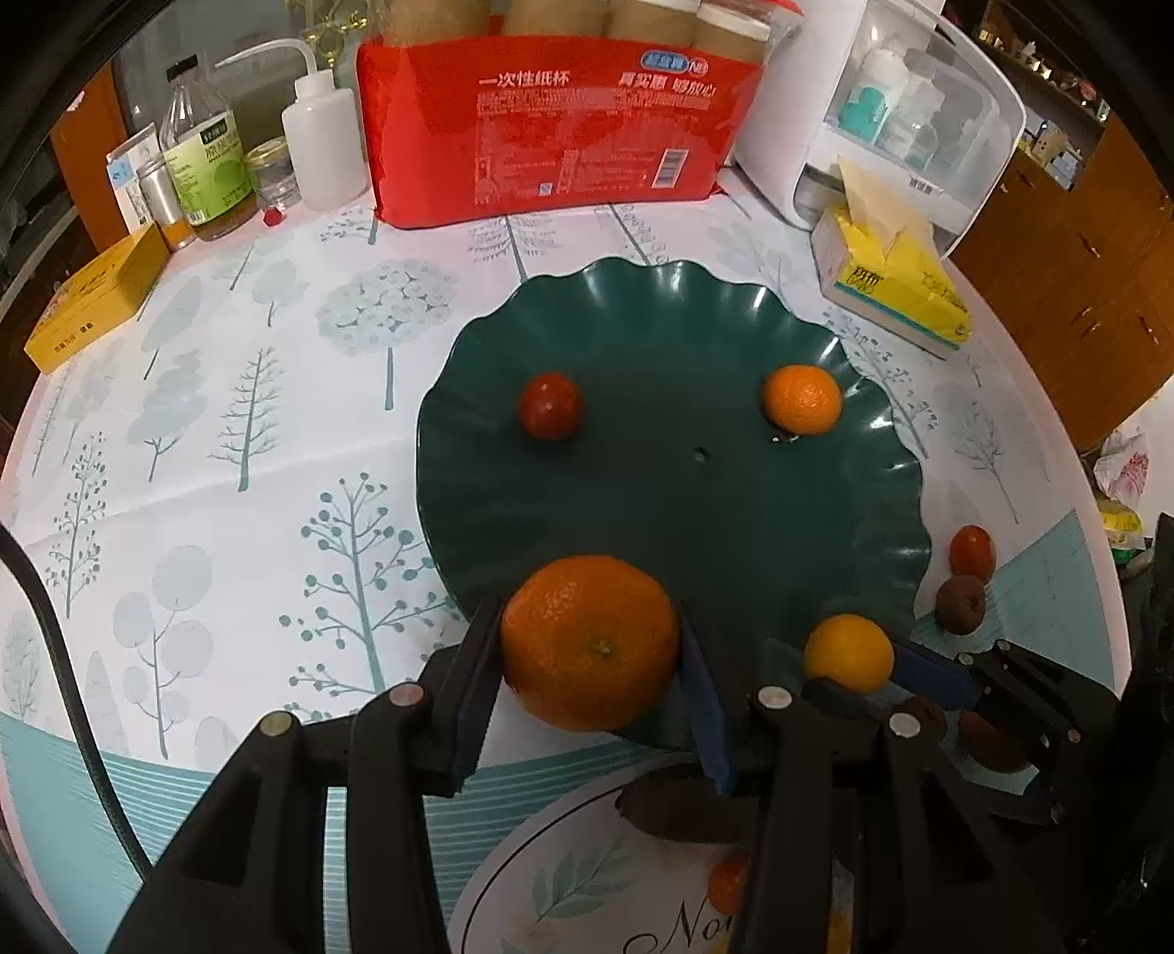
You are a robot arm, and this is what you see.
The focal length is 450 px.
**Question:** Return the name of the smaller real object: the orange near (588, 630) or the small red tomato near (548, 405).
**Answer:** The small red tomato

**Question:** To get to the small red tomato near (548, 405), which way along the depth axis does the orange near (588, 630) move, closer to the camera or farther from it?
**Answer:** Farther

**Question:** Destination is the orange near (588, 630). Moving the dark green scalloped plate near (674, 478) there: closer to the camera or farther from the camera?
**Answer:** Closer

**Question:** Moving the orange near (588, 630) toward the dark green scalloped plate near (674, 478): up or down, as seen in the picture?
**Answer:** Up

